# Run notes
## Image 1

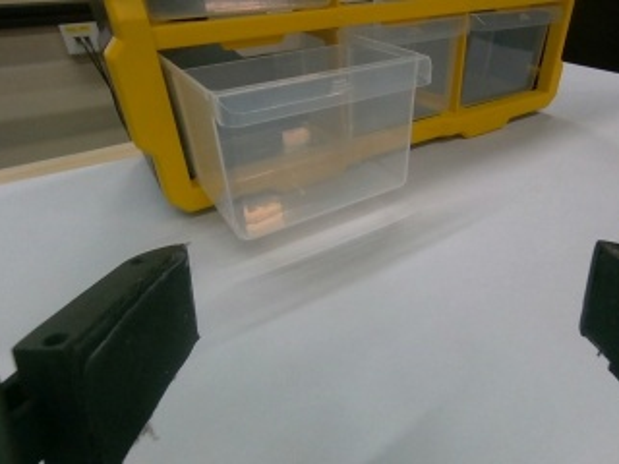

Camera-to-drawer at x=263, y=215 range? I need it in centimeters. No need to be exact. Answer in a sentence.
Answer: Seen from the camera, the drawer at x=263, y=215 lies at a depth of 23cm.
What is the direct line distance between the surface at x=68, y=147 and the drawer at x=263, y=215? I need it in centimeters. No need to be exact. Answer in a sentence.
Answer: The direct distance between the surface at x=68, y=147 and the drawer at x=263, y=215 works out to 110cm.
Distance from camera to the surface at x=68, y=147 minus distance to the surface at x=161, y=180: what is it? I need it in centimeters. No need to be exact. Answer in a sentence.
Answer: The surface at x=68, y=147 is farther from the camera than the surface at x=161, y=180 by 86cm.
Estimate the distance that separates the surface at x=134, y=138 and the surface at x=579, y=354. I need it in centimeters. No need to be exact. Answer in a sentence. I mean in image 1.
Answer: A straight line from the surface at x=134, y=138 to the surface at x=579, y=354 would be 26cm long.
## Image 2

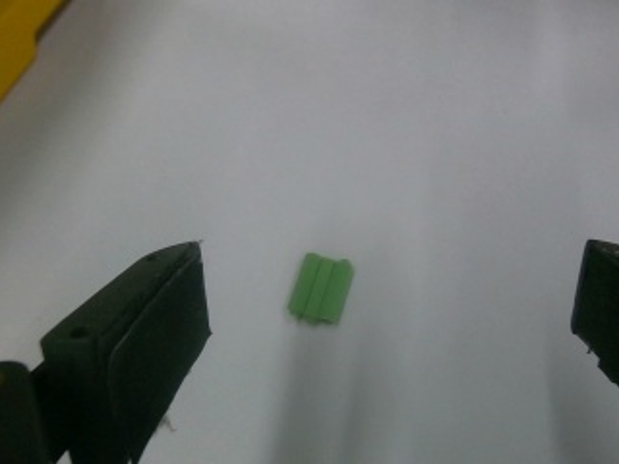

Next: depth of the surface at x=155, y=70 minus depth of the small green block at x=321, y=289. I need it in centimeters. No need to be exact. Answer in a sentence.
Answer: The surface at x=155, y=70 is more remote from the camera than the small green block at x=321, y=289 by 7cm.
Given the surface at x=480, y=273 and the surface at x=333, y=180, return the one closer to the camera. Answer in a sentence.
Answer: From the camera's viewpoint, the closer of the surface at x=480, y=273 and the surface at x=333, y=180 is the surface at x=480, y=273.
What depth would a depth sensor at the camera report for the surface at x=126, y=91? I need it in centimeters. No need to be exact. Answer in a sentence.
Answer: The distance between the camera and the surface at x=126, y=91 comes out to 22cm.
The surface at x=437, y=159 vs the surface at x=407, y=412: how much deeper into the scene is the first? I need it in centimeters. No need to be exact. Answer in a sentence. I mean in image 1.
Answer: Subtracting the depth of the surface at x=407, y=412 from that of the surface at x=437, y=159 gives 18cm.
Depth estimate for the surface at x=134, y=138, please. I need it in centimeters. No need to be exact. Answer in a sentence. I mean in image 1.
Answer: The distance from the camera to the surface at x=134, y=138 is 25cm.
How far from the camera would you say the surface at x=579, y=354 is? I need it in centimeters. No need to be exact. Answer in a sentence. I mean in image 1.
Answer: Relative to the camera, the surface at x=579, y=354 sits at a depth of 18cm.
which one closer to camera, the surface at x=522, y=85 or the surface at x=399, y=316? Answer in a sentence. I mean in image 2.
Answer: Between the surface at x=522, y=85 and the surface at x=399, y=316, the one more in the foreground is the surface at x=399, y=316.
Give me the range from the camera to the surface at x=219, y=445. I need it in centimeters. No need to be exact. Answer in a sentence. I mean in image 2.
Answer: The surface at x=219, y=445 appears at a camera distance of 14cm.
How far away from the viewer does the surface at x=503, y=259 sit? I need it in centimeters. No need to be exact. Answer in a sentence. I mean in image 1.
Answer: The image puts the surface at x=503, y=259 at a depth of 23cm.
